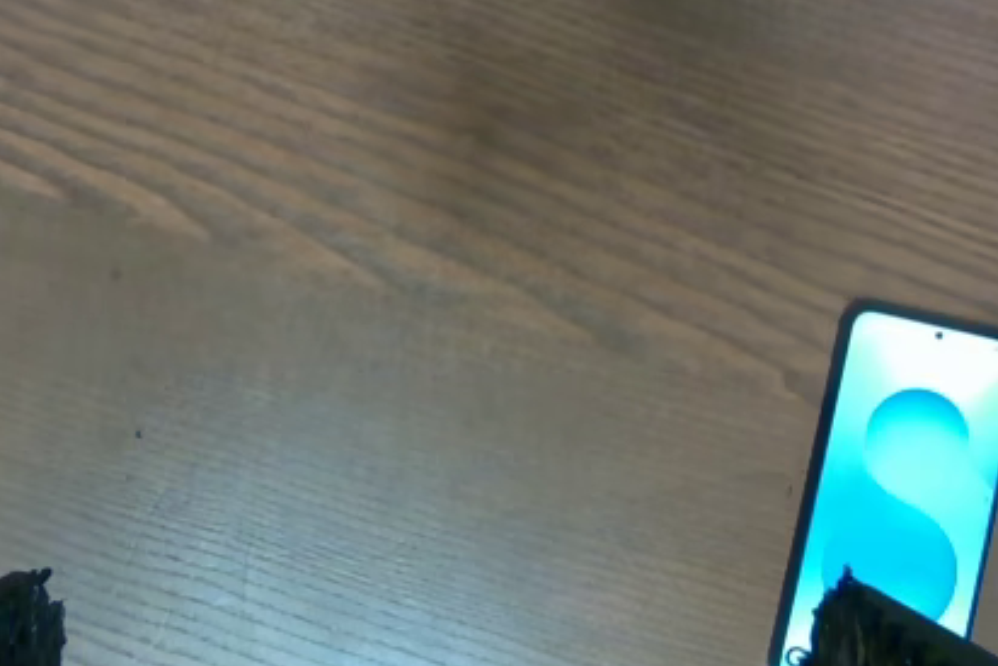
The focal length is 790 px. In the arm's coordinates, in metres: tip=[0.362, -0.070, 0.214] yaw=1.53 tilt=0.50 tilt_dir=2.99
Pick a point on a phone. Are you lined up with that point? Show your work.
Phone: at (924, 393)
Where the gripper would land: (404, 453)
Gap right in the image ≈ 0.209 m
Gap up in the image ≈ 0.027 m
Image right, in the arm's axes = (cos(yaw), sin(yaw)) = (cos(1.53), sin(1.53)) = (0.041, 0.999)
Image up, in the arm's axes = (-sin(yaw), cos(yaw)) = (-0.999, 0.041)
Move = gap right · image right + gap up · image up = 0.209 · (0.041, 0.999) + 0.027 · (-0.999, 0.041) = (-0.018, 0.210) m
New position = tip + move = (0.362, -0.070) + (-0.018, 0.210) = (0.344, 0.140) m
Distance to move = √((-0.018)² + 0.210²) = 0.211 m
Lined up (within 0.02 m)? 0.211 ≥ 0.02, so no
